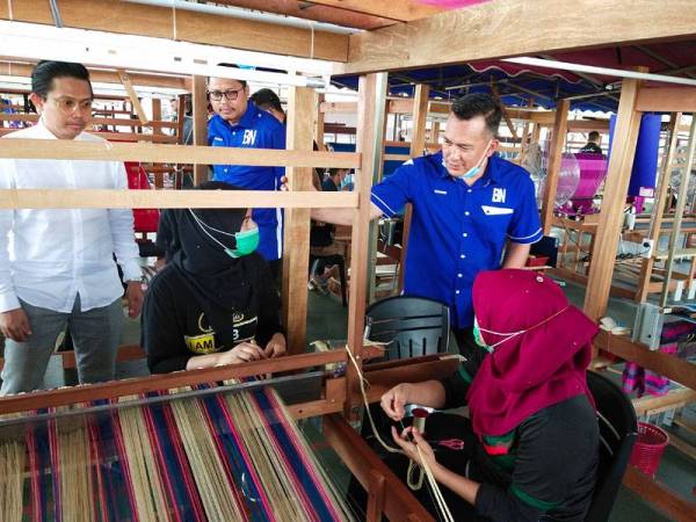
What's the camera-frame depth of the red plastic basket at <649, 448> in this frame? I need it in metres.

It's about 3.106 metres away.

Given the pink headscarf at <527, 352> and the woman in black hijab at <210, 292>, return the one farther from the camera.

the woman in black hijab

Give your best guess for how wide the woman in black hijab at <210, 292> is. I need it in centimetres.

Best guess: 43.2 centimetres.

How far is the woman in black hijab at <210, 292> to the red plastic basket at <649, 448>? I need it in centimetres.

Somewhere around 205.6 centimetres.

